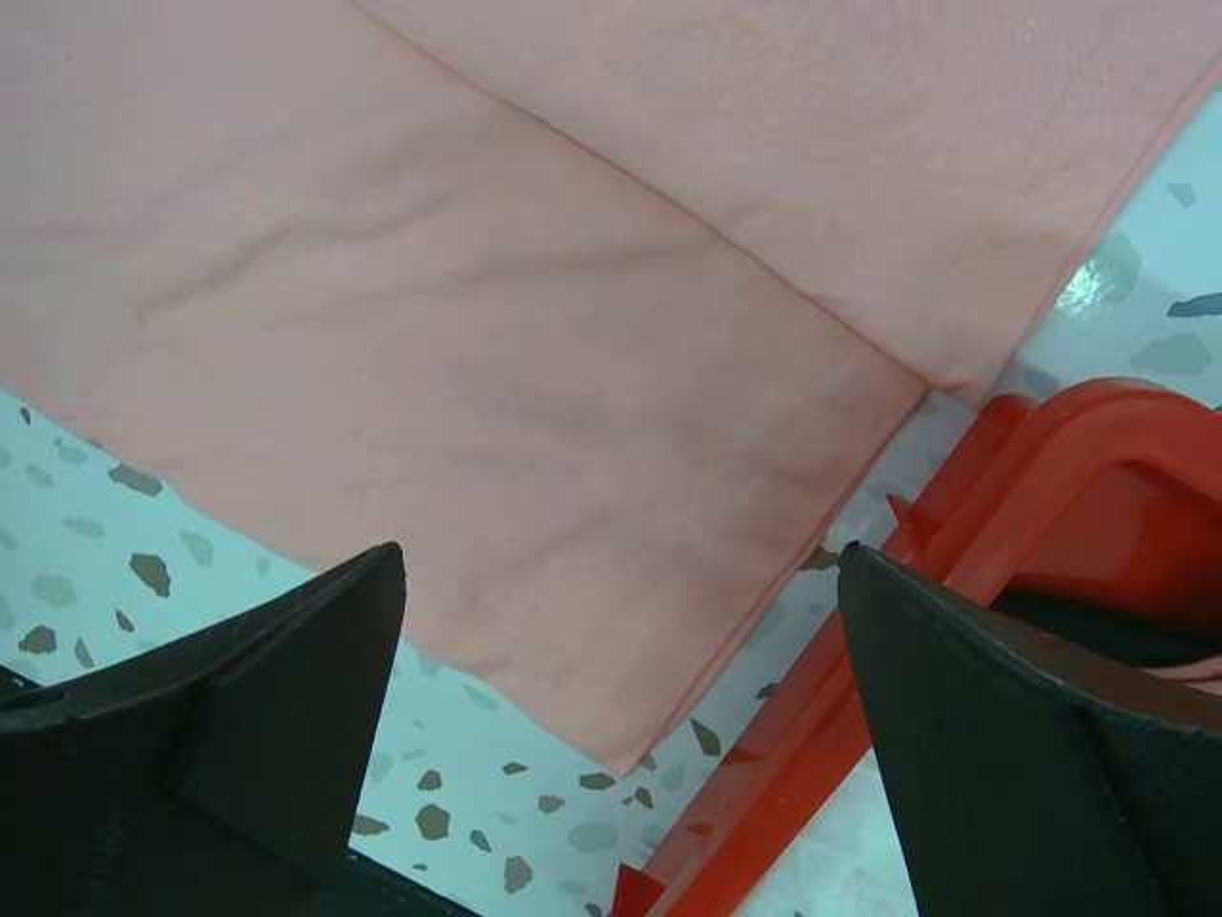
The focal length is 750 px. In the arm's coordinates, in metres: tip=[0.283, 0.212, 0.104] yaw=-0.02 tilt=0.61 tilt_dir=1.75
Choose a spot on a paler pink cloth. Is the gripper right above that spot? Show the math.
Paler pink cloth: at (575, 323)
Where the gripper would land: (661, 446)
Gap right in the picture ≈ -0.027 m
Gap up in the picture ≈ 0.037 m
Picture right, in the arm's axes = (cos(yaw), sin(yaw)) = (cos(-0.02), sin(-0.02)) = (1.000, -0.020)
Picture up, in the arm's axes = (-sin(yaw), cos(yaw)) = (0.020, 1.000)
Move = gap right * picture right + gap up * picture up = -0.027 * (1.000, -0.020) + 0.037 * (0.020, 1.000) = (-0.026, 0.038) m
New position = tip + move = (0.283, 0.212) + (-0.026, 0.038) = (0.257, 0.250) m
Length of the move = sqrt((-0.026)^2 + 0.038^2) = 0.046 m
Lined up (within 0.02 m)? 0.046 >= 0.02, so no
